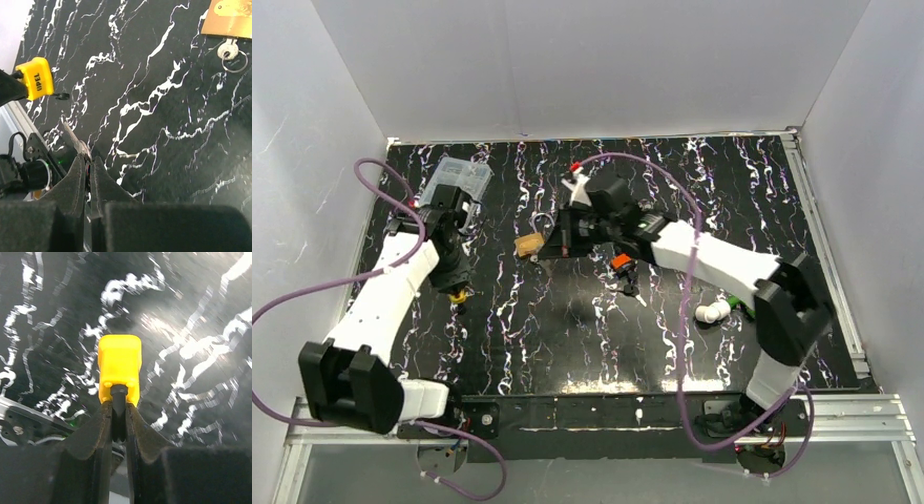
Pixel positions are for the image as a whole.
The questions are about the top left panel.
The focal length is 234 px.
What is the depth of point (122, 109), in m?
0.35
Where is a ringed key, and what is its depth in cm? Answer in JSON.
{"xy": [229, 51], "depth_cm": 23.4}
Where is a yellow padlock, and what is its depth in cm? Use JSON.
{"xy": [35, 78], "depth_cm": 29.1}
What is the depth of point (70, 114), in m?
0.44
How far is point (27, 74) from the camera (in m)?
0.28
